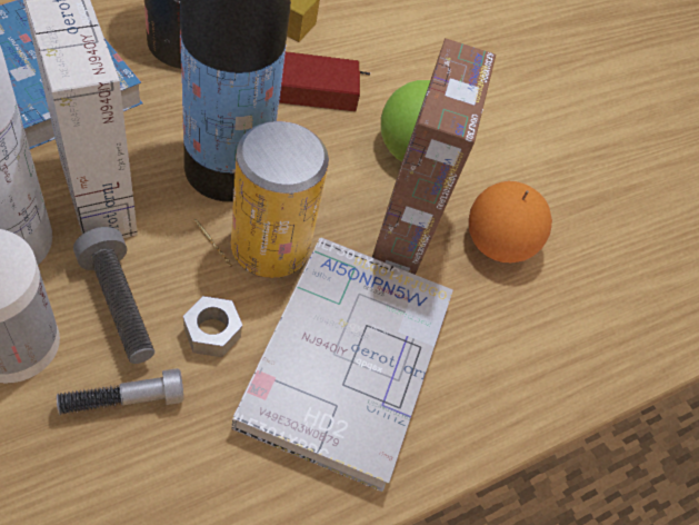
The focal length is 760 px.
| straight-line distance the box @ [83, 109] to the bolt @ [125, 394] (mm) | 195 |
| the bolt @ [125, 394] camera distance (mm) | 531 |
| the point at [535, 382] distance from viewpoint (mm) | 612 |
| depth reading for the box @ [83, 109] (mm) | 490 |
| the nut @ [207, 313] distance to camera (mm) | 584 |
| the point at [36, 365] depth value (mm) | 538 |
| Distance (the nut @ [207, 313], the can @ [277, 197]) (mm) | 116 |
